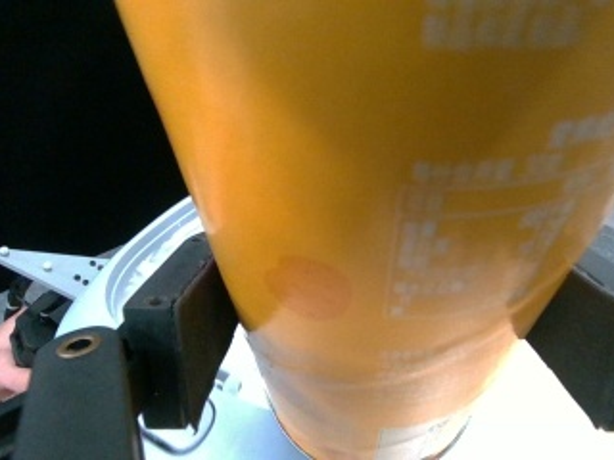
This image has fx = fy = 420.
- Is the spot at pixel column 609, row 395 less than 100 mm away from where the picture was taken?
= yes
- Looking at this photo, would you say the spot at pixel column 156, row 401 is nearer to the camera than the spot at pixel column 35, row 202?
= yes
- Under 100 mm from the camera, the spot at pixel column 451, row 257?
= yes
